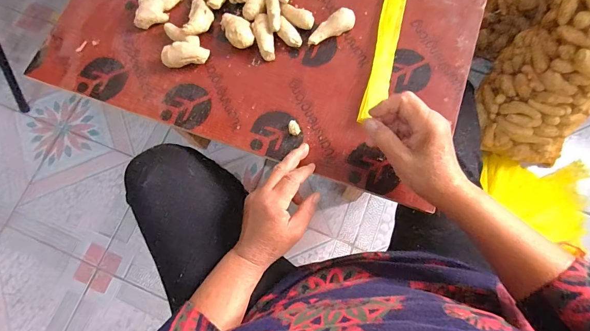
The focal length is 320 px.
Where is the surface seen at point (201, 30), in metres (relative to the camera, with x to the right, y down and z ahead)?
(-0.134, -0.196, 0.460)

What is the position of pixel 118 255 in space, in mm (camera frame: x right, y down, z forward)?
(-473, 240, 870)

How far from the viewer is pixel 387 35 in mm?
459

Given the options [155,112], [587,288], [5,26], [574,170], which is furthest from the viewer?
[5,26]

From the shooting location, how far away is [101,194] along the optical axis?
91.3cm

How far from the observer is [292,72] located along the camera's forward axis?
0.458m

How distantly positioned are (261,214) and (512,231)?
252mm

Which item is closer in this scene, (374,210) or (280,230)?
(280,230)

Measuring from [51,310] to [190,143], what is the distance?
564 mm

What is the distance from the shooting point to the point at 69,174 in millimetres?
933

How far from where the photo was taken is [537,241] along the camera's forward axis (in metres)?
0.300

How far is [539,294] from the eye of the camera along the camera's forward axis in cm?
29.7

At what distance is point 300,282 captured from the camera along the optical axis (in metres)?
0.402

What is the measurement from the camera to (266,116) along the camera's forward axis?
44.3 cm

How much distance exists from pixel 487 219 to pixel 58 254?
3.412ft

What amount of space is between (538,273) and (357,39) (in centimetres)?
35.5

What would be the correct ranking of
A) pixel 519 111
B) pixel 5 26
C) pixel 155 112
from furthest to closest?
pixel 5 26 → pixel 519 111 → pixel 155 112

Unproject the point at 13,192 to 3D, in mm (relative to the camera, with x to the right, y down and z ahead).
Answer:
(-808, 78, 925)

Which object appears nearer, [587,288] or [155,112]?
[587,288]

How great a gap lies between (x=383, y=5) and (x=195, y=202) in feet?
1.284

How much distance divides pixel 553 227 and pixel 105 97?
1050 millimetres

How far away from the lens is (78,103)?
1.016m

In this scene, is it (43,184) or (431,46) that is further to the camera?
(43,184)
